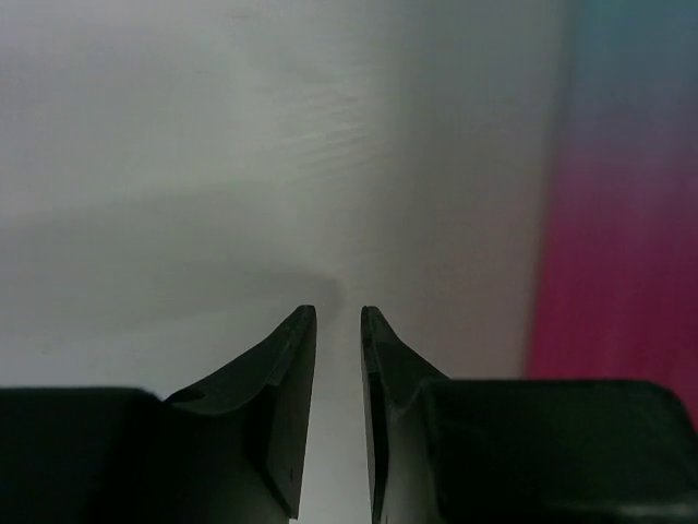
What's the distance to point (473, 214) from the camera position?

0.176 m

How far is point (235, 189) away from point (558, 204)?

0.136 m

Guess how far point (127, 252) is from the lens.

0.148 m

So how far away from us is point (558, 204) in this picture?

0.184 m

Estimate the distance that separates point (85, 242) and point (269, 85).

0.082 m

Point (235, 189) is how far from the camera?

0.150 m

